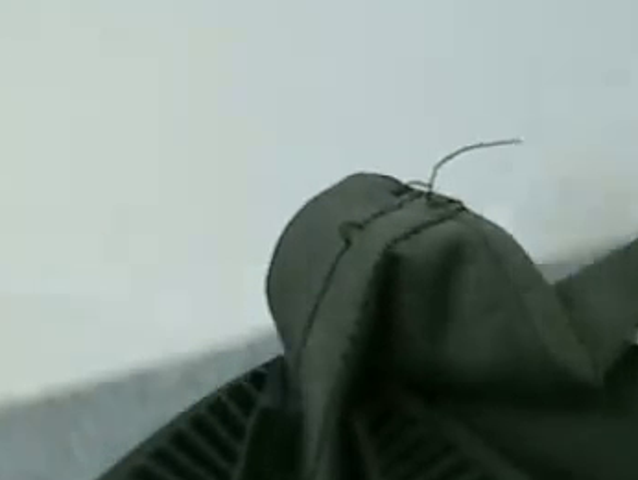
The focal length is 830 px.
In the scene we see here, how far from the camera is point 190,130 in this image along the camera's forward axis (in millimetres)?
411

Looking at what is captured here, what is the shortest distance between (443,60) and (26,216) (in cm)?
22.6

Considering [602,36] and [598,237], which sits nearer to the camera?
[602,36]

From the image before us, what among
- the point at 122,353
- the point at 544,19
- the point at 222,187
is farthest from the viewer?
the point at 122,353

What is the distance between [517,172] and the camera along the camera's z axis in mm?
423

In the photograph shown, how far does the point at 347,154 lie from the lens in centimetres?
41.8

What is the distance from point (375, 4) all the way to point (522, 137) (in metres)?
0.101

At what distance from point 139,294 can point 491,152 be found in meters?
0.206

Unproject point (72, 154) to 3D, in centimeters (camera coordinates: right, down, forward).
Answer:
(-12.1, -4.2, 41.8)

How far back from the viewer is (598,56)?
39.1 centimetres

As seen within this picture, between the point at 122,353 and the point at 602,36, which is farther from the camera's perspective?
the point at 122,353

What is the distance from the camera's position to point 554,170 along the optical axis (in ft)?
1.384

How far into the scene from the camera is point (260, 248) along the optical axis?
448 mm

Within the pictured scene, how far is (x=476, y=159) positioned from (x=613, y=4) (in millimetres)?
97

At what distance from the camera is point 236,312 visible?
47.1cm

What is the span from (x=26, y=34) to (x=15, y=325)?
0.172 meters

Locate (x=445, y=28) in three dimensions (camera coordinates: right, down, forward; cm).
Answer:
(5.9, -9.8, 38.4)

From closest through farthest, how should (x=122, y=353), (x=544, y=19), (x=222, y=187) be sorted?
(x=544, y=19) < (x=222, y=187) < (x=122, y=353)

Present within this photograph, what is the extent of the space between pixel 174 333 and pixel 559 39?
0.859 feet

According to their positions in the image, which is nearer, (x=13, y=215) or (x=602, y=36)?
(x=602, y=36)

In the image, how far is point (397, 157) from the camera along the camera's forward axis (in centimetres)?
41.8

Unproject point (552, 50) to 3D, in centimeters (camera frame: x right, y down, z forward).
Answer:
(11.1, -9.0, 39.0)

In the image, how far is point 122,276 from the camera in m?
0.458
